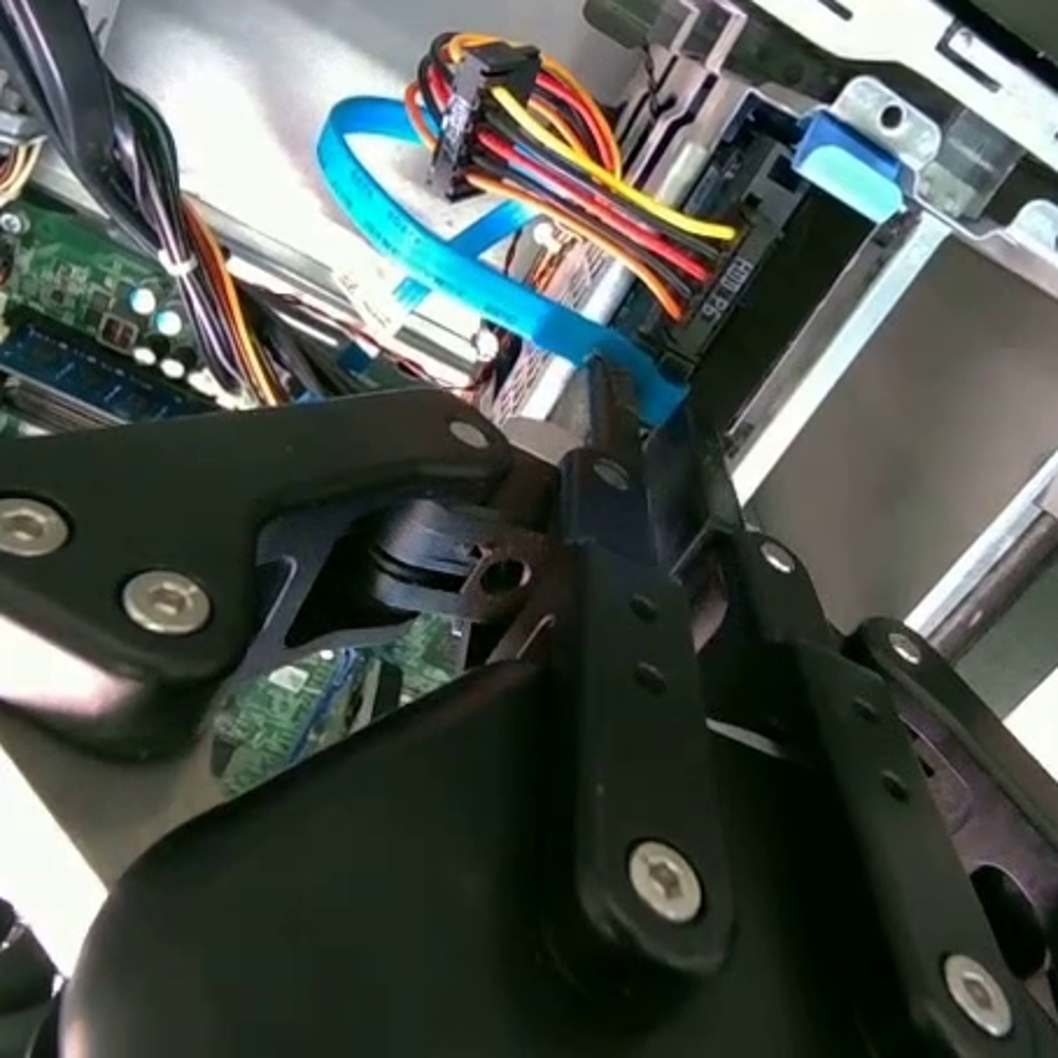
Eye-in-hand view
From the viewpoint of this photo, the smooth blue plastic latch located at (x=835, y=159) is 0.135 m away.
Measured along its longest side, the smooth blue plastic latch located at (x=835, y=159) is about 0.017 m.
